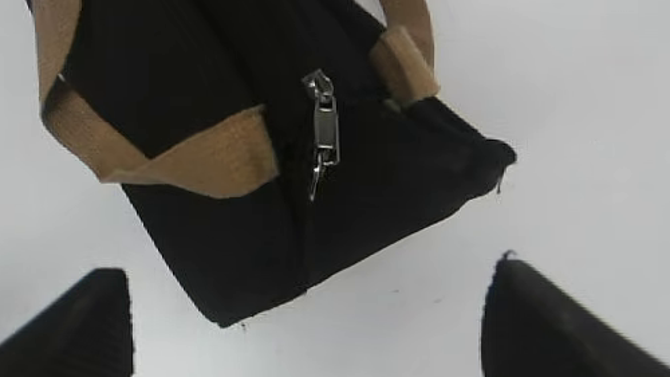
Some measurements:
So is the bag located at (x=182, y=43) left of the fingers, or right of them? Left
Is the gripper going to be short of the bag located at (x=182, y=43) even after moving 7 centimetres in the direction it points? Yes
